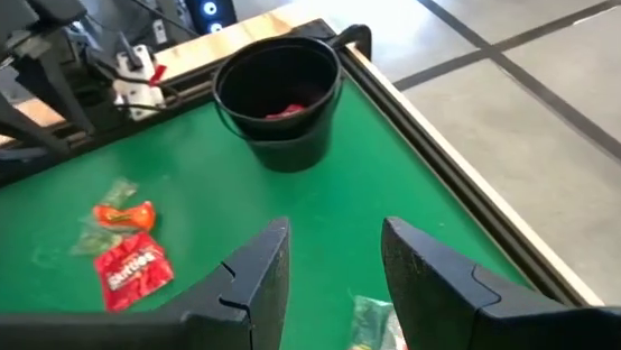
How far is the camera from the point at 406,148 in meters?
0.479

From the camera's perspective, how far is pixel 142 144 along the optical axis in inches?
21.33

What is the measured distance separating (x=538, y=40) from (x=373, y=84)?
1.774 metres

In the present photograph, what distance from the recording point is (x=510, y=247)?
37.7 cm

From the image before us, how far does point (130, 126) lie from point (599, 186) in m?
1.540

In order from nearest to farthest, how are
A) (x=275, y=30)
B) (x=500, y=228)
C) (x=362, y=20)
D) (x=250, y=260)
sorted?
(x=250, y=260) < (x=500, y=228) < (x=275, y=30) < (x=362, y=20)

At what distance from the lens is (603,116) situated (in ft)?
4.982

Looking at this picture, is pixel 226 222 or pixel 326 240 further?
pixel 226 222

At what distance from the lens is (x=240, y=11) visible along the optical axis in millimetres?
2359

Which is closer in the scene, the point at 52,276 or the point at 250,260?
the point at 250,260

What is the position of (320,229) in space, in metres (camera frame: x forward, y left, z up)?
(0.425, -0.011, -0.063)

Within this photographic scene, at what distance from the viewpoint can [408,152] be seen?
47.6 centimetres

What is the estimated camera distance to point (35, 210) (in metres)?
0.492

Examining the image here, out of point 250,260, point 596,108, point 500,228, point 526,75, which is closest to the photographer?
point 250,260

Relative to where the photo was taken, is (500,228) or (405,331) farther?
(500,228)

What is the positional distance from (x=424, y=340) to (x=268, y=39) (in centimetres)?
43.8

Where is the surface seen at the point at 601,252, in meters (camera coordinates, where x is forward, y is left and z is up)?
(1.171, -0.946, -0.253)

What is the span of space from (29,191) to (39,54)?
0.965 ft

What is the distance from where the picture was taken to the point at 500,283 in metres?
0.067

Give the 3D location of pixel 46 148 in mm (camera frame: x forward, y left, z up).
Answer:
(317, 231, 23)

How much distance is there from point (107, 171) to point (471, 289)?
21.82 inches

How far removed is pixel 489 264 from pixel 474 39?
6.104ft

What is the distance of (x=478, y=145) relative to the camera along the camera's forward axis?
148.3cm
